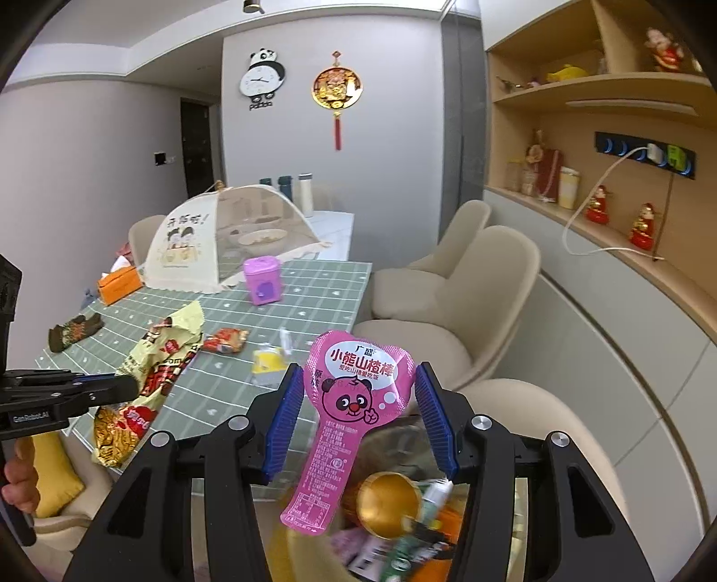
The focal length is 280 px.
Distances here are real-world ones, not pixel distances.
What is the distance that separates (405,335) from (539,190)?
3.027ft

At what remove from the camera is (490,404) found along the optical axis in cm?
28.1

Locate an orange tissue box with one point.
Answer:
(119,287)

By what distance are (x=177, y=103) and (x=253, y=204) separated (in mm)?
3354

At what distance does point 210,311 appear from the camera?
23.24 inches

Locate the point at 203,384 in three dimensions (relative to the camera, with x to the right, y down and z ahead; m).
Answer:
(-0.259, 0.140, 0.396)

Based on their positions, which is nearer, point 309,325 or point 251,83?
point 309,325

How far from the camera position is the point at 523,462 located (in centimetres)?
6.1

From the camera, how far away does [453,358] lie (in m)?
0.935

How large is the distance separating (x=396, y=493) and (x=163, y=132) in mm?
3887

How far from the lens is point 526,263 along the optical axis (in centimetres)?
66.2

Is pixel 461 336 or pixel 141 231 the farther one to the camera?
pixel 141 231

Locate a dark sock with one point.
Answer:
(74, 331)

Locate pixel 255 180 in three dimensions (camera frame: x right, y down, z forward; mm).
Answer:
(-876, -1019, 2069)

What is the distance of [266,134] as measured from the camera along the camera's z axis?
1858 millimetres

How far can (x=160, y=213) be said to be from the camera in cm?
256.6

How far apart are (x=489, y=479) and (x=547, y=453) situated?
2.4 centimetres

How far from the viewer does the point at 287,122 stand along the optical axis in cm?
181.3

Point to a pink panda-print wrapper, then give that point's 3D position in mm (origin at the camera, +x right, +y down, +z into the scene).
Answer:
(354, 403), at (-2, 44, 114)

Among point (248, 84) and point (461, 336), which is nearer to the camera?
point (461, 336)
